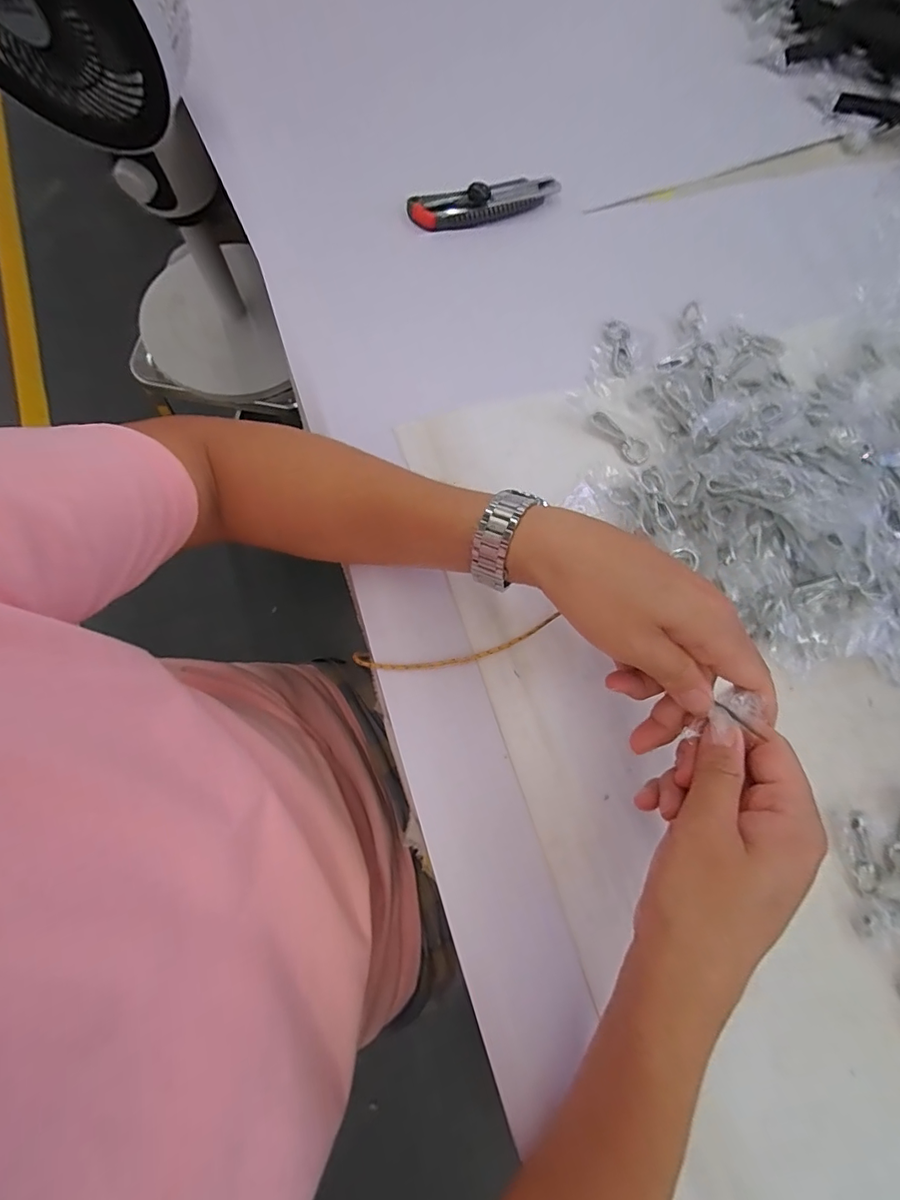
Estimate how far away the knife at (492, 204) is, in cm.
45.7
